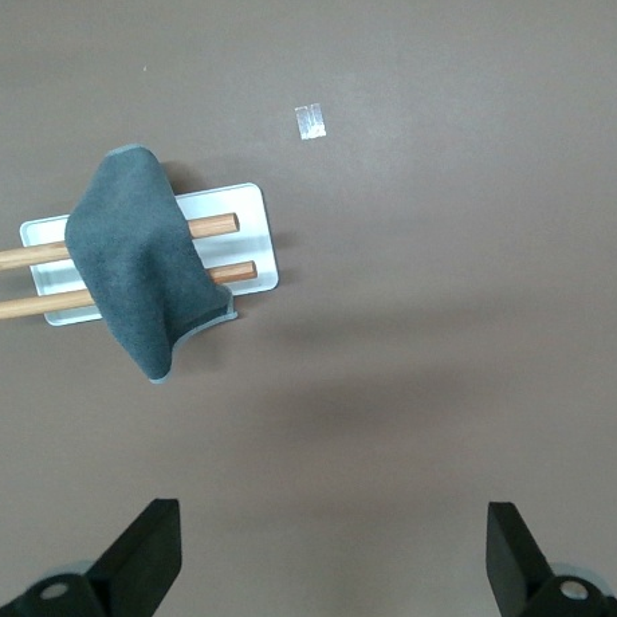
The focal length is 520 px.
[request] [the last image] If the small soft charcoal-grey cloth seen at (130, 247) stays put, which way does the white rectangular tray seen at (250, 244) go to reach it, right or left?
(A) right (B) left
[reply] B
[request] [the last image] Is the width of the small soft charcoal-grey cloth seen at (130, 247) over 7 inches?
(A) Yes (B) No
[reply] B
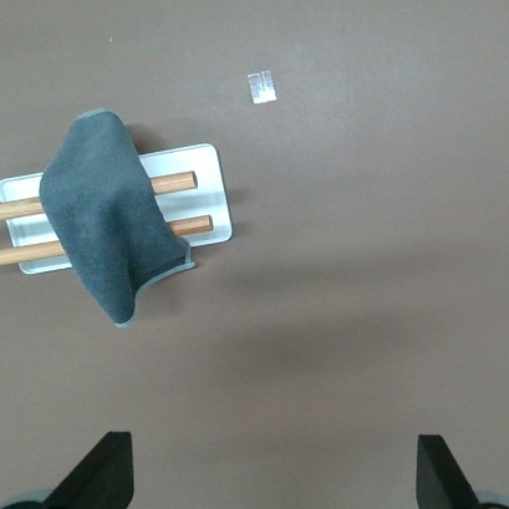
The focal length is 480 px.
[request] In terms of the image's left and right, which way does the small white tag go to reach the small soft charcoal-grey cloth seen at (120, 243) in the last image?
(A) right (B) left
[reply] B
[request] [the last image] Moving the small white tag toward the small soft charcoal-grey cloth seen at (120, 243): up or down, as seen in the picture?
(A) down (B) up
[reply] A
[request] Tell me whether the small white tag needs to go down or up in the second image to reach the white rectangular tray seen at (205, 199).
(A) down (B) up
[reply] A
